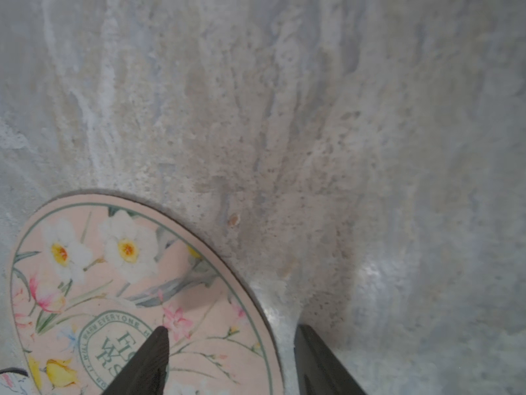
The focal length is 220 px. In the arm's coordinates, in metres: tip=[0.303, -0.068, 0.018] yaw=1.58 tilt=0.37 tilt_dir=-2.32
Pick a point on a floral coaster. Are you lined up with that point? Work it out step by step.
Floral coaster: at (116, 291)
Going straight down, the gripper lands at: (238, 319)
Error right in the image ≈ -0.069 m
Error up in the image ≈ 0.003 m
Image right, in the arm's axes = (cos(yaw), sin(yaw)) = (cos(1.58), sin(1.58)) = (-0.009, 1.000)
Image up, in the arm's axes = (-sin(yaw), cos(yaw)) = (-1.000, -0.009)
Move = error right · image right + error up · image up = -0.069 · (-0.009, 1.000) + 0.003 · (-1.000, -0.009) = (-0.002, -0.069) m
Goal = tip + move = (0.303, -0.068) + (-0.002, -0.069) = (0.301, -0.137) m
Distance to move = √((-0.002)² + (-0.069)²) = 0.069 m
Lined up (within 0.02 m)? 0.069 ≥ 0.02, so no
